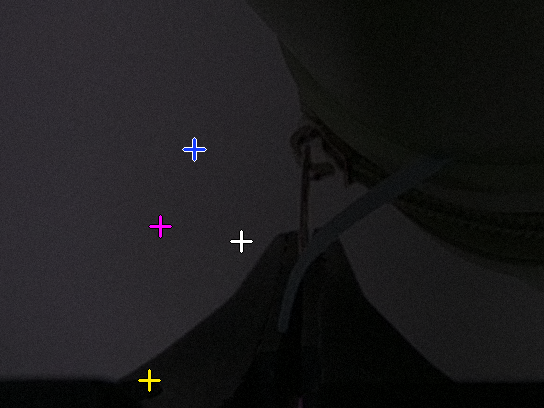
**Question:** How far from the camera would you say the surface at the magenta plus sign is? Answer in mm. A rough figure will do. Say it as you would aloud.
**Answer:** two hundred ninety-five millimetres

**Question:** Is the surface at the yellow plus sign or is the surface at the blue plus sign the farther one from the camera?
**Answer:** the surface at the blue plus sign

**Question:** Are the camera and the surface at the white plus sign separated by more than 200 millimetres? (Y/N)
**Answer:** Y

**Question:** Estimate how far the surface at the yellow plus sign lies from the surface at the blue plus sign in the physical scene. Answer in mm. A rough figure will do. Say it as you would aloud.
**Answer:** two hundred twenty-one millimetres

